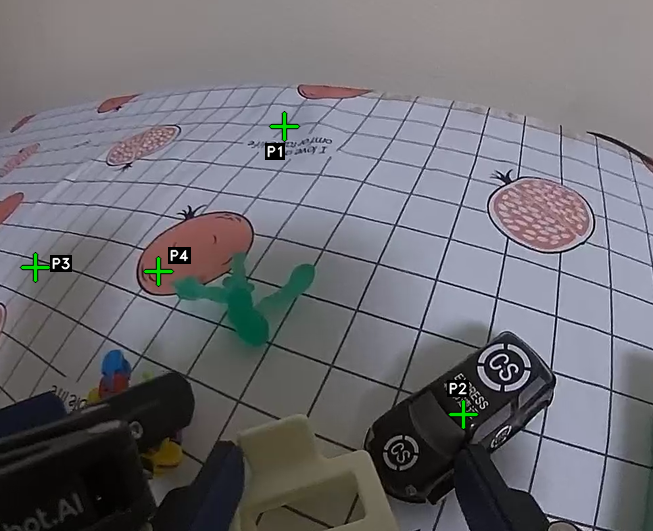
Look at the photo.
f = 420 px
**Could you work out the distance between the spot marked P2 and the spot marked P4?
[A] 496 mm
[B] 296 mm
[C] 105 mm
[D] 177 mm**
[D] 177 mm

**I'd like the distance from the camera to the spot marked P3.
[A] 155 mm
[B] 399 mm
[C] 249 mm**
[C] 249 mm

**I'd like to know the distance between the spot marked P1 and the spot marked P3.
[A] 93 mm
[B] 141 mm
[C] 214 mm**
[C] 214 mm

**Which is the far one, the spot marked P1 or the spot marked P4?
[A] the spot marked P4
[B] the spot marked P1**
[B] the spot marked P1

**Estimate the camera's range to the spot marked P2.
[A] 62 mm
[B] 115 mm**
[B] 115 mm

